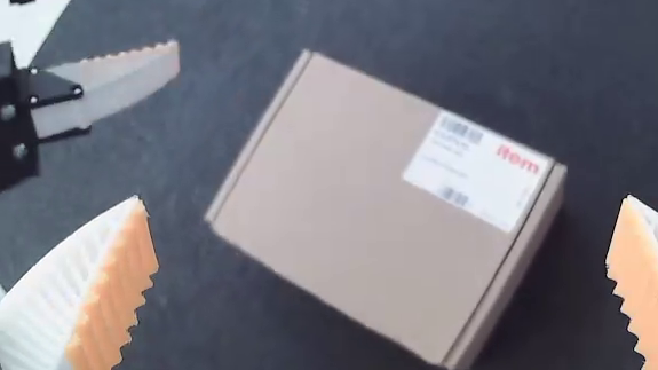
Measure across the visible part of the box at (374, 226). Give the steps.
Real span ≈ 12.3 cm
Edges: (331, 305), (440, 109)
Span in pixels = √((440 - 331)² + (305 - 109)²) = 224 px
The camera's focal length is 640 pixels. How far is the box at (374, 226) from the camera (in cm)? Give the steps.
Distance = focal length · real span / span in pixels = 640 · 12.3 / 224 = 35.1 cm
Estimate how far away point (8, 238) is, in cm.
51.8
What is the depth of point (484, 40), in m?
0.462
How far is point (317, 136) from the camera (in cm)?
36.3
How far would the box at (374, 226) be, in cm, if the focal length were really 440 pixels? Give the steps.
Distance = focal length · real span / span in pixels = 440 · 12.3 / 224 = 24.2 cm
